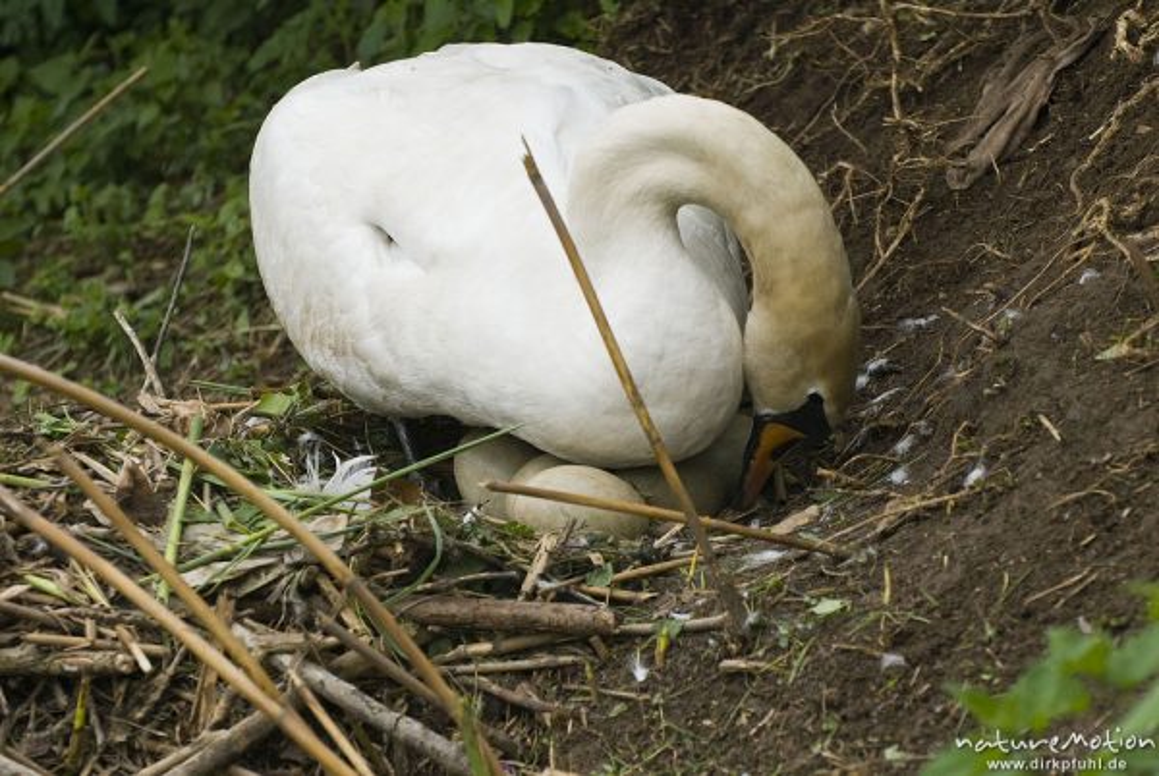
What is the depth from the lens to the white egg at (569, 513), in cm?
1142.2
